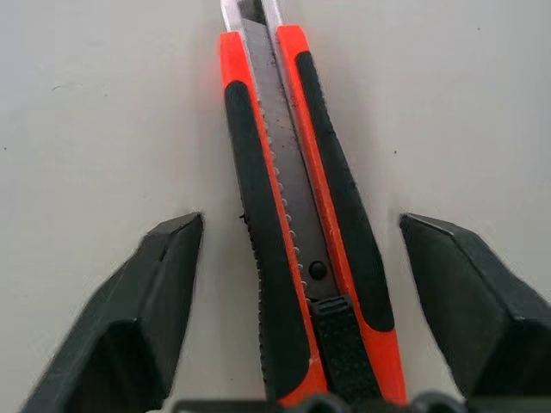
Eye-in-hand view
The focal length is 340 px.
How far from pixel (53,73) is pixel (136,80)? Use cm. Roughly 2.5 centimetres
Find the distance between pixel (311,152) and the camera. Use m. Roughly 0.098 metres
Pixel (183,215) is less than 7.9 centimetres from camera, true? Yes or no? No
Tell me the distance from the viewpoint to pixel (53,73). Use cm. Roughly 10.4 centimetres
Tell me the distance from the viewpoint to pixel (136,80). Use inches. Roughly 4.2 inches
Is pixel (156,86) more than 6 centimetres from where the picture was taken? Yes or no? Yes
